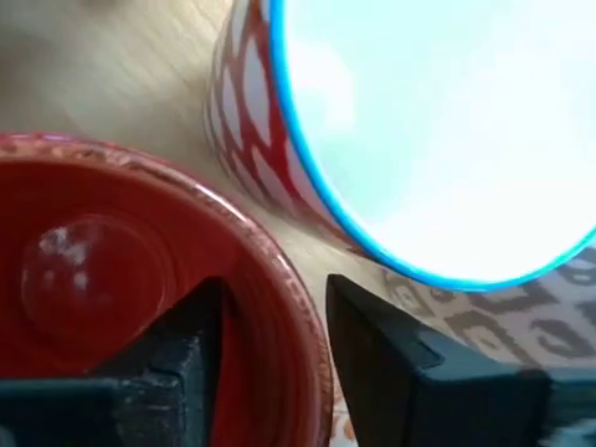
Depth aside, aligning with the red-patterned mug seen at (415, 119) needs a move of 0.7in right and 1.9in up.
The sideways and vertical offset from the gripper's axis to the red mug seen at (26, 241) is 3.2in left and 0.2in up.
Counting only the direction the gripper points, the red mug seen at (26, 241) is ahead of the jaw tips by 1.0in.
